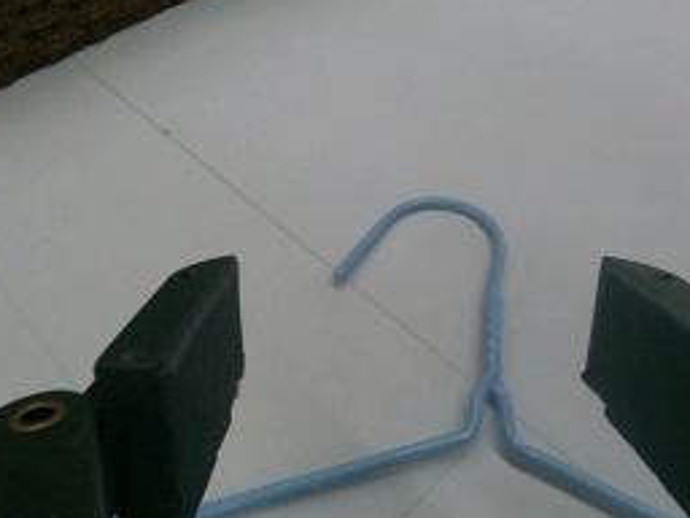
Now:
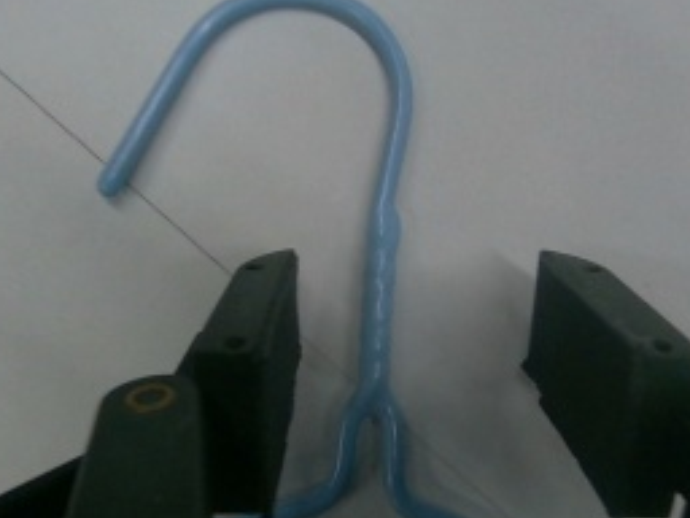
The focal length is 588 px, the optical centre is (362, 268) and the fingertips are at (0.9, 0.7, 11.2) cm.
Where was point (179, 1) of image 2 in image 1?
[380, 202]
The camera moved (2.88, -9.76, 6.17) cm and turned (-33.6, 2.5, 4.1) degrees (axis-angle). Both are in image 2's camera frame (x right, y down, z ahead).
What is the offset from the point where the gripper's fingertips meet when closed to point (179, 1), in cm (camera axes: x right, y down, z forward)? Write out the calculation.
In image 1: (380, 202)
Lens distortion: small
Corrected for the turn = (380, 202) rotated by (33.6, -2.5, -4.1) degrees = (334, -226)
Parallax in y = -226 − 1 = -227 px
Pixels from centre = -226 − 268 = -494 px
Depth = (focal length × move down − pixels from centre × move ahead) / parallax = (588 × (-9.76) − (-494) × 6.17) / (-227) = (-5738.88 − (-3047.98)) / (-227) = -2690.9 / (-227) = 11.9 cm
Right of the camera = (x − centre x) × depth / focal length = (179 − 362) × 11.9 / 588 = -3.7 cm
Down from the camera = (y − centre y) × depth / focal length = (1 − 268) × 11.9 / 588 = -5.4 cm
Offset = (right, down, depth) − fingertips = (-3.7, -5.4, 11.9) − (0.9, 0.7, 11.2) = (-4.6, -6.1, 0.7) cm
Between the fingers? no
